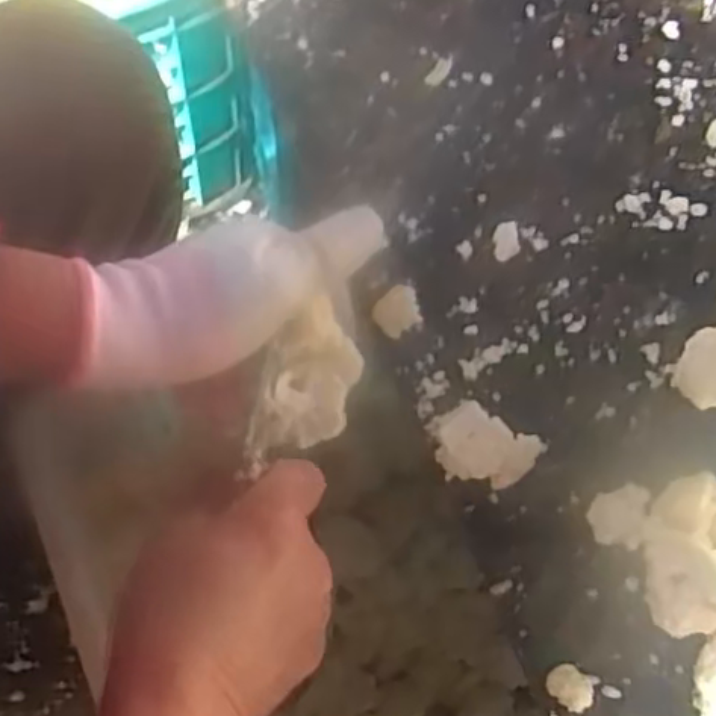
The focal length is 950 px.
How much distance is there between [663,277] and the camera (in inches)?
18.44

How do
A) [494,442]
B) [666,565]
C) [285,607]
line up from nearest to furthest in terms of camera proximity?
[285,607] < [666,565] < [494,442]

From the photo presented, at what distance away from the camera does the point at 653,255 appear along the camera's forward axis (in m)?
0.474

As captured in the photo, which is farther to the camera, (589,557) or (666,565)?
(589,557)

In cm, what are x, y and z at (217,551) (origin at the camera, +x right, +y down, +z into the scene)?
(-5.0, 6.9, 33.1)

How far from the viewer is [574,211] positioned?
0.481 meters

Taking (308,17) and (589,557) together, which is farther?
(308,17)

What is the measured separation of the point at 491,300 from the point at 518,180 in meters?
0.068

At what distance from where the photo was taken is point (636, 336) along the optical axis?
45.7cm

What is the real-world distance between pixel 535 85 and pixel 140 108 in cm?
20.8

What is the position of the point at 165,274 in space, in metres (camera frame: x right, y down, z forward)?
(-0.072, -0.031, 0.352)

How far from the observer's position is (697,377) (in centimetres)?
37.9

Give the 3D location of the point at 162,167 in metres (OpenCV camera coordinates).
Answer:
(-0.091, -0.089, 0.445)

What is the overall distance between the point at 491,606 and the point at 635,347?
10.84 inches

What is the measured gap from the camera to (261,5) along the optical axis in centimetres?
52.5

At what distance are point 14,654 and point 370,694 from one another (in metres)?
0.316

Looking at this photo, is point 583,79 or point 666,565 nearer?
point 666,565

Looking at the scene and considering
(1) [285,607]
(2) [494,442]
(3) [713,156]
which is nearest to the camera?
(1) [285,607]

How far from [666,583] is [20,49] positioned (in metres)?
0.353

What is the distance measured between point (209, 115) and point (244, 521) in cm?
51.0

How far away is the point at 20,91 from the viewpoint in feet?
1.381

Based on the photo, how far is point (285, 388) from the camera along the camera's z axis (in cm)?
39.7

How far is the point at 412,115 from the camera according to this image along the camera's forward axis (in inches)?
19.72
